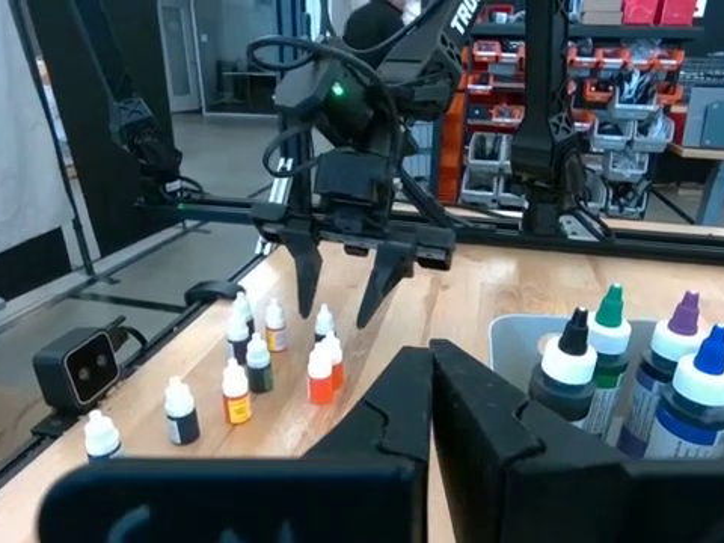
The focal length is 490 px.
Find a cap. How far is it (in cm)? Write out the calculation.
Position in the image: (682, 325)
Opposite edges: (682, 333), (686, 291)
Apparent span = √((686 − 682)² + (333 − 291)²) = 42 px
Physical span ≈ 2.4 cm
Distance from the camera = focal length × physical span ÷ apparent span = 490 × 2.4 ÷ 42 = 28.0 cm
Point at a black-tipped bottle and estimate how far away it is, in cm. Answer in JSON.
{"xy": [561, 383], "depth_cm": 26.6}
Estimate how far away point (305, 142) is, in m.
0.694
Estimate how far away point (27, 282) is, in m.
2.197
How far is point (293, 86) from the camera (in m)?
0.404
